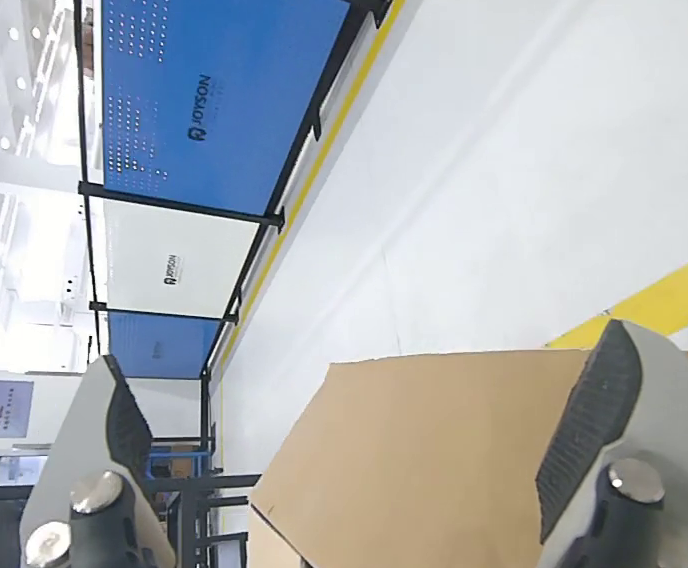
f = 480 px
So how far away from us is the spot at <588, 1> in this picture (inches)? A rough figure will do. Format: JSON
Answer: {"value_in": 40}
Less than 70 inches from the camera: is that where the spot at <651, 281> is? Format: JSON
Answer: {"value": true}
What's the extra depth of the spot at <530, 50> beyond the spot at <609, 366> (inches)? A rough figure will do. Format: JSON
Answer: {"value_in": 43}
How far apart, point to point, are the spot at <651, 281> and the spot at <420, 105> (inches)? A rough figure will do. Format: JSON
Answer: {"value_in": 43}
What is the distance between the camera and the spot at <420, 105> (inches)? A rough figure will do. Format: JSON
Answer: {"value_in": 66}
Estimate depth: the spot at <115, 74>. Answer in inches. A rough figure will do. Format: JSON
Answer: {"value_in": 85}
Estimate the camera's range to the spot at <426, 15>. Answer in inches. A rough figure will do. Format: JSON
Answer: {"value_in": 67}
